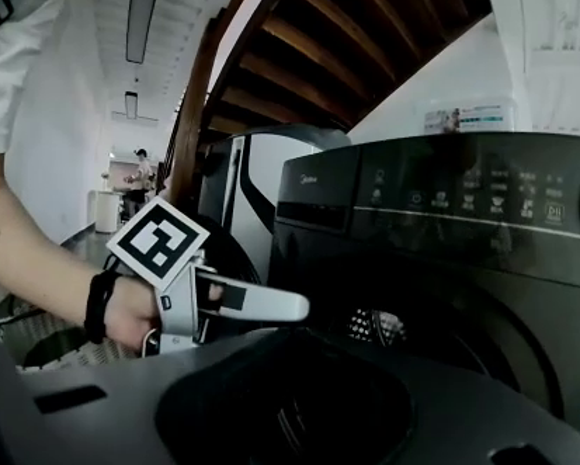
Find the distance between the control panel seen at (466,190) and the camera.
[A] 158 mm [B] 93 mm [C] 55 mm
A
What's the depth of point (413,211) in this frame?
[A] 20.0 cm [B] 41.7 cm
A
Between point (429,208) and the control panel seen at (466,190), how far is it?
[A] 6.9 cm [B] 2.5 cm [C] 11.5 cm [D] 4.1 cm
D
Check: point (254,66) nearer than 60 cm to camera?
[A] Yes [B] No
B
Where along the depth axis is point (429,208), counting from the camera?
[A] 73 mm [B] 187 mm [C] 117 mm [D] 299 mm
B
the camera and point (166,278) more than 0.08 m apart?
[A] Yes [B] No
A
